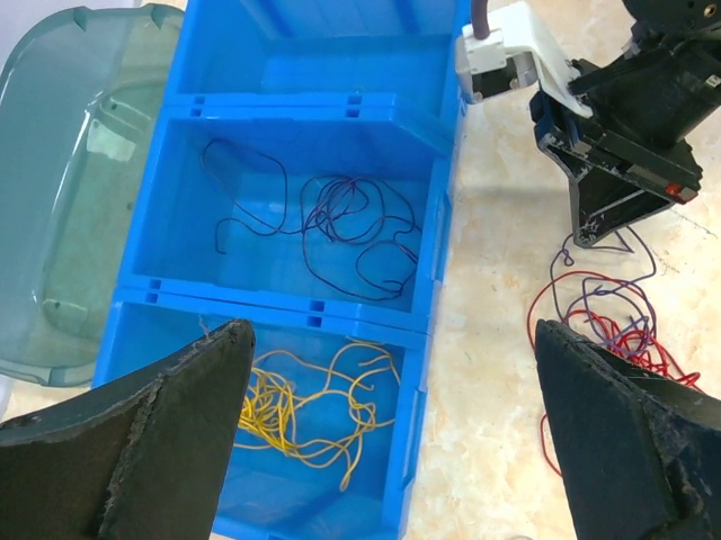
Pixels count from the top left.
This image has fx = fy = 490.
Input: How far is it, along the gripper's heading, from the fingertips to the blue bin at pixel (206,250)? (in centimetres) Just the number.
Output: 22
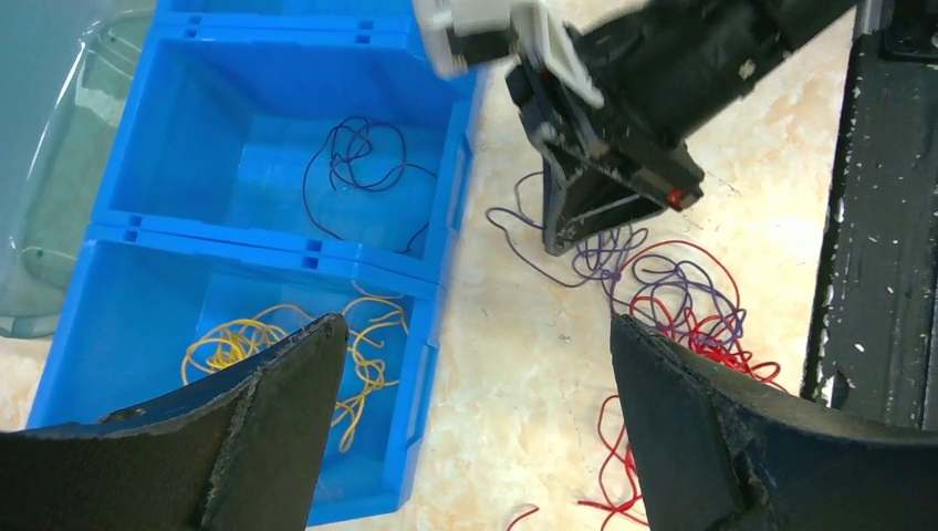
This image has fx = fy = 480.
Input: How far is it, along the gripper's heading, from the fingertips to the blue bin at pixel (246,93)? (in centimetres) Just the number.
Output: 30
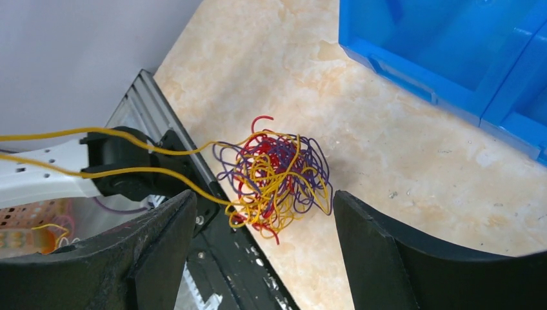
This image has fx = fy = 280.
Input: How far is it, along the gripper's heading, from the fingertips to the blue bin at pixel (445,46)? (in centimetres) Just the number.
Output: 19
